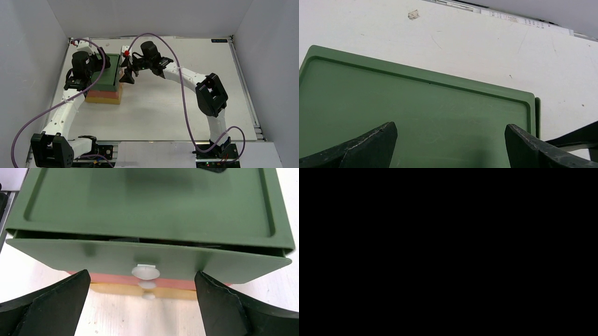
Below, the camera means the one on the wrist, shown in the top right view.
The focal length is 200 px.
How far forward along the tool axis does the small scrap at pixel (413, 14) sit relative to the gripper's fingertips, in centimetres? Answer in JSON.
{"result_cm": 36.7}
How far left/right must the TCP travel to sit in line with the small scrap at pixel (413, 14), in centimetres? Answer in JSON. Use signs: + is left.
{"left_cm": 9.7}
